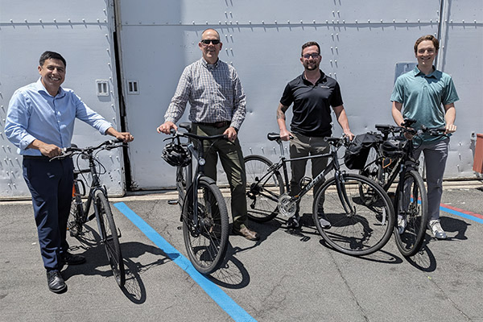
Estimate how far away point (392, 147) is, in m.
4.020
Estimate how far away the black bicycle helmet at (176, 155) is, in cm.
377.0
